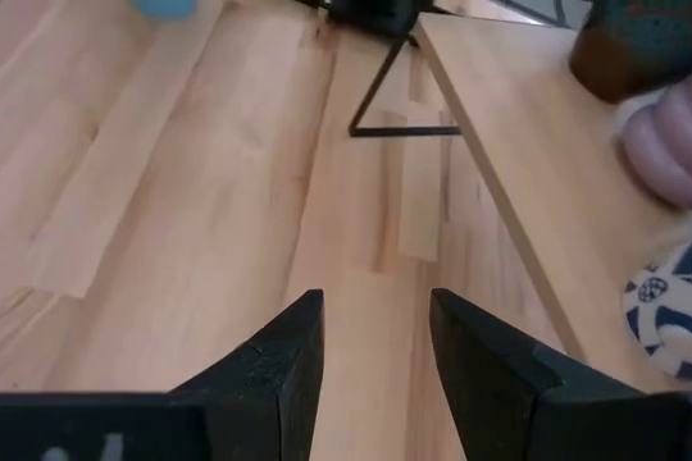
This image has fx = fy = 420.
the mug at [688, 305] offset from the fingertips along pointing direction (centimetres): 8.2
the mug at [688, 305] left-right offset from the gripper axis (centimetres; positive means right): 16.0
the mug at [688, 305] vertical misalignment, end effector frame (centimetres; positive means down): 4.8
